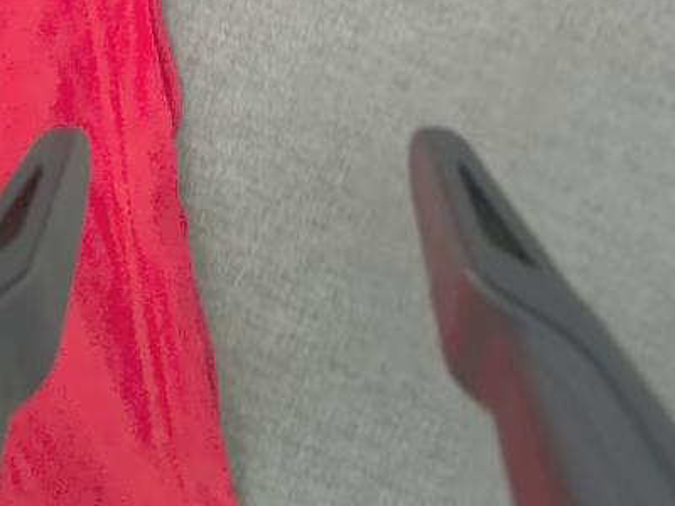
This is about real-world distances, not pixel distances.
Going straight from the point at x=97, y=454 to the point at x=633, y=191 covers 14.6 cm.
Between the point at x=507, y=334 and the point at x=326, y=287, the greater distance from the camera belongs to the point at x=326, y=287.
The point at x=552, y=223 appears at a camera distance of 21.3 cm.
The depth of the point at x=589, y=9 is 20.9 cm.
